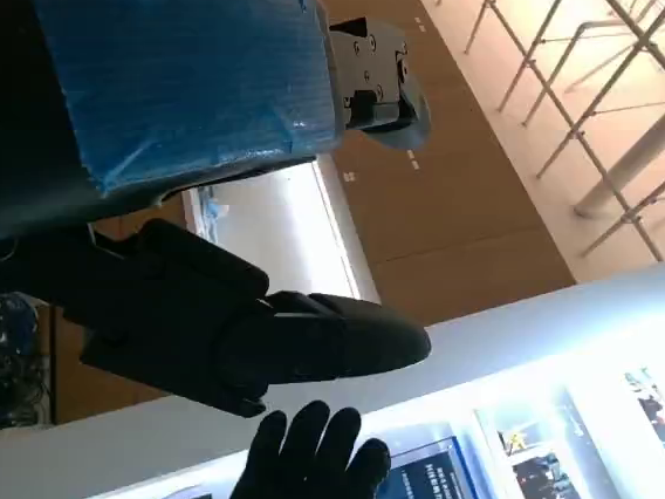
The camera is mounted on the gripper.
Quick one: depth of pixel <446, 268>?
1.873 metres

How far does pixel <463, 287> sit from pixel <217, 478>?
1.195 metres

How far is pixel <162, 473> from me, looking through this camera?
0.865 metres

